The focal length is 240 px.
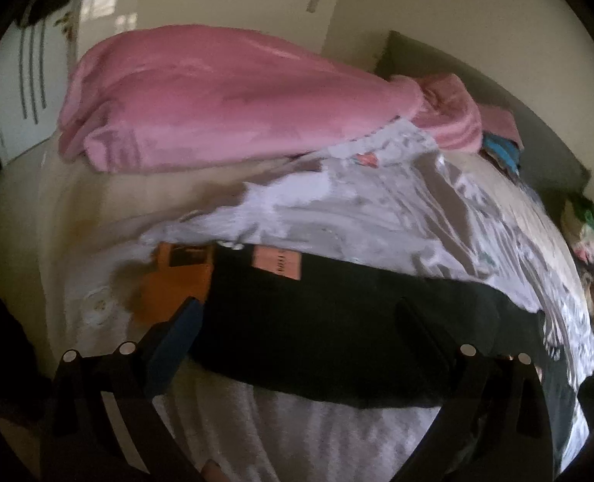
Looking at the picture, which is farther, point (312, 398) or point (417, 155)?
point (417, 155)

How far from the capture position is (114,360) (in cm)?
5.6

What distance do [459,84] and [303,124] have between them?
1310 millimetres

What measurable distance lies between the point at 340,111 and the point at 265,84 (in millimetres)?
141

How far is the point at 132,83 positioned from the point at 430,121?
872 millimetres

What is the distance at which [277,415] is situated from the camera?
0.399 feet

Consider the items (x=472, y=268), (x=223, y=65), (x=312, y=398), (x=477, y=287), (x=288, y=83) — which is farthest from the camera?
(x=288, y=83)

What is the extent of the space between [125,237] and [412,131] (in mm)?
615

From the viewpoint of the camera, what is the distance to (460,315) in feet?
0.655

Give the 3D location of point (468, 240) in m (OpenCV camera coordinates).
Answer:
(0.281, 0.002, 0.314)

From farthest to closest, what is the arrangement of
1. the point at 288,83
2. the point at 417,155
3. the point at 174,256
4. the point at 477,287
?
the point at 417,155 → the point at 288,83 → the point at 477,287 → the point at 174,256

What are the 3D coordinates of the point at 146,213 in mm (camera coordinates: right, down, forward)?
(-169, -29, 226)

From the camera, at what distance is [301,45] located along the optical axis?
1805mm

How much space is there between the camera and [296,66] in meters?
0.419

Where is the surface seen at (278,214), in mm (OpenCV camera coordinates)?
(-20, -29, 257)

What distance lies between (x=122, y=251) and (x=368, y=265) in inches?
9.19

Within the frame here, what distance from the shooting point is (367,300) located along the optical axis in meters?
0.200

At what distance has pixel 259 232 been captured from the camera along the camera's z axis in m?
0.225

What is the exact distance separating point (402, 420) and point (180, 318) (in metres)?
0.173

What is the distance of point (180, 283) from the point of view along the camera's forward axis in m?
0.160

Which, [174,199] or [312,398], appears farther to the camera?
[174,199]

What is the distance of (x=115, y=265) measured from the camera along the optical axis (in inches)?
6.00
